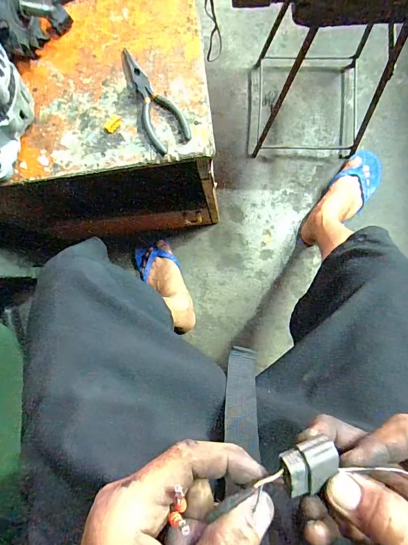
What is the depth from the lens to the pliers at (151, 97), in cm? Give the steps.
Edge pixels: (124, 48), (163, 156)
Physical size across the view ≈ 15.0 cm
Size in the image = √((163 - 124)² + (156 - 48)²) = 115 px
Focal length ≈ 340 px
Depth = focal length · physical size / size in the image = 340 · 15.0 / 115 = 44.3 cm
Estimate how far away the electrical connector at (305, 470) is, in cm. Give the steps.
Edge pixels: (283, 475), (339, 457)
Physical size across the view ≈ 3.0 cm
Size in the image = √((339 - 283)² + (475 - 457)²) = 59 px
Depth = focal length · physical size / size in the image = 340 · 3.0 / 59 = 17.3 cm
